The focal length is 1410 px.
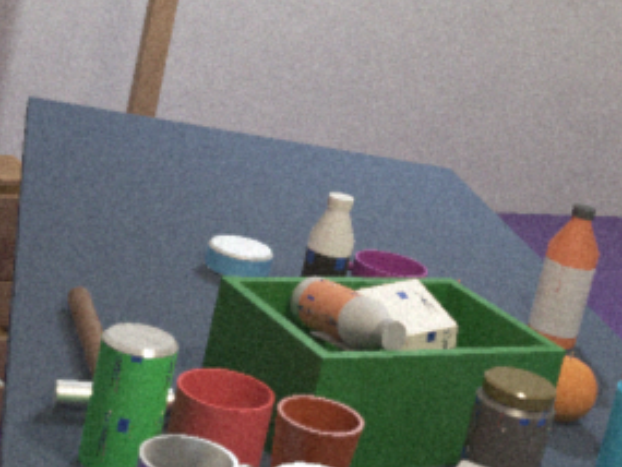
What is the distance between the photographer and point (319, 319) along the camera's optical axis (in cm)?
141.6

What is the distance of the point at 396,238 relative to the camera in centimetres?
216.0

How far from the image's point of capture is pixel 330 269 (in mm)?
1662

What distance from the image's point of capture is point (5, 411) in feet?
4.33

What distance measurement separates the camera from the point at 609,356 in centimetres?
183.7

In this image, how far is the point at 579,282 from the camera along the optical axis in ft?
5.91

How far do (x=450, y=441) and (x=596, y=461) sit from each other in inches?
6.88

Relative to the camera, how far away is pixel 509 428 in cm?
125.6

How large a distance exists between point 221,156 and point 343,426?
1.28 metres

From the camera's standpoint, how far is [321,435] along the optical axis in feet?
3.74

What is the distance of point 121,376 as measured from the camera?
47.37 inches

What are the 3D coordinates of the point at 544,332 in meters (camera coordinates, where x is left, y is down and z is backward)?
(-0.303, 0.129, -1.823)

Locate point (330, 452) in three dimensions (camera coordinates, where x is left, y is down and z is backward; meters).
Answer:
(-0.016, 0.176, -1.147)

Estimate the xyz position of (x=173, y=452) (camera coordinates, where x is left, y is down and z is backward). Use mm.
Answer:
(109, 175, -1145)
